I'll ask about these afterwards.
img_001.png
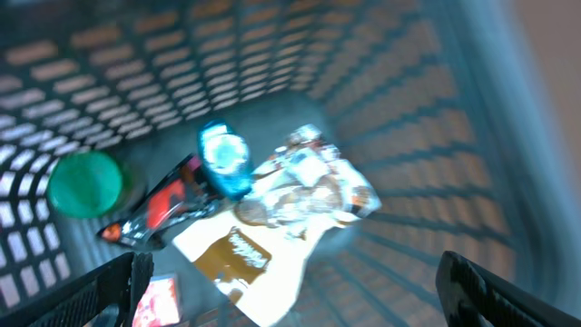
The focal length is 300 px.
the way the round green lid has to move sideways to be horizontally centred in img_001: right.
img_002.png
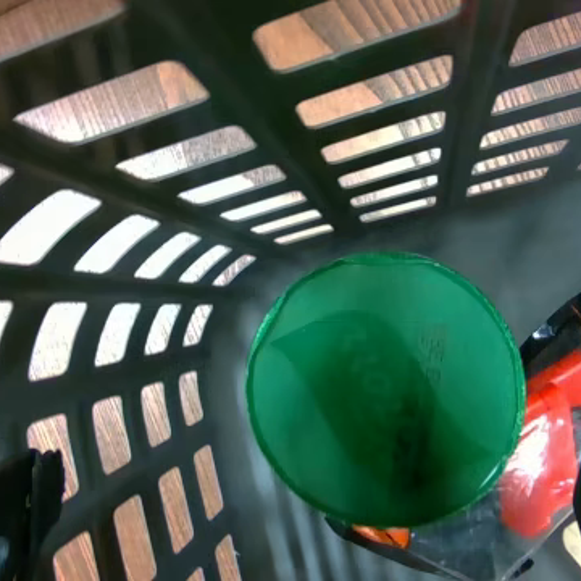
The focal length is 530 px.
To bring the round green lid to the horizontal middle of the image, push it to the left.
